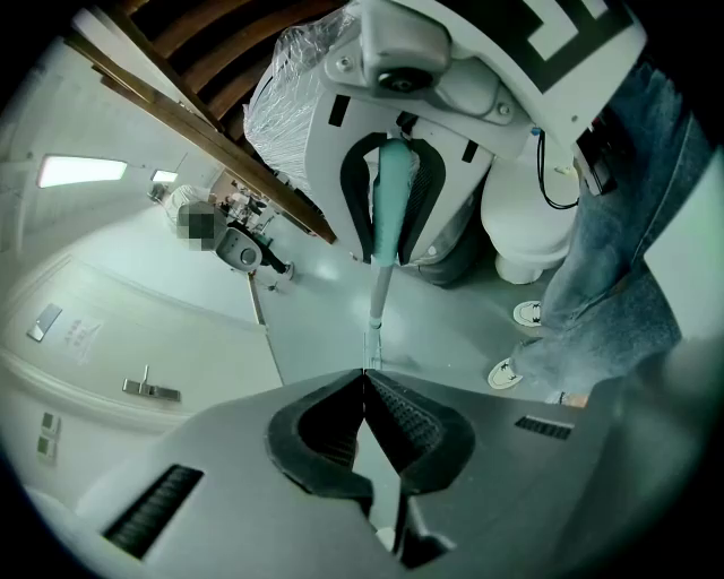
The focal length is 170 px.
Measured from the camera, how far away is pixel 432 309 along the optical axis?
3.233 feet

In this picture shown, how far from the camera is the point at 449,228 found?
69.2 centimetres

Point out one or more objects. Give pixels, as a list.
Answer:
- pole [375,300]

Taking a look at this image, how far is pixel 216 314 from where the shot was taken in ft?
5.007

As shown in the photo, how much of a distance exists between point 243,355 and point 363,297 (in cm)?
129.1

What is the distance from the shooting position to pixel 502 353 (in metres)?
0.688

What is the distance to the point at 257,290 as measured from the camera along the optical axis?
2.569 metres

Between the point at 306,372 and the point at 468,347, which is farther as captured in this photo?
the point at 306,372

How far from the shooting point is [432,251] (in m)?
0.709

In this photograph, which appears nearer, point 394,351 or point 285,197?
point 394,351

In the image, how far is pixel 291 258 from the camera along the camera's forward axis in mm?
2260

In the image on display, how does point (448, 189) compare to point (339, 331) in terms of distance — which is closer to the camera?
point (448, 189)

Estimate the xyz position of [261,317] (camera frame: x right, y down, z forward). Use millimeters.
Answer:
(-1349, 403, 2102)

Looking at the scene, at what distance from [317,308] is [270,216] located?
326.8 centimetres

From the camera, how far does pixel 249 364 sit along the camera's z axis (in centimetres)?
135.3

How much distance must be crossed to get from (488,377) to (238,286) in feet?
10.284

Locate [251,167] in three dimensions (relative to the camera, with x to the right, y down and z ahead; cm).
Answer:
(-83.5, -91.1, 100.6)

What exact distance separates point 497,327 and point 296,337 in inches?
63.52
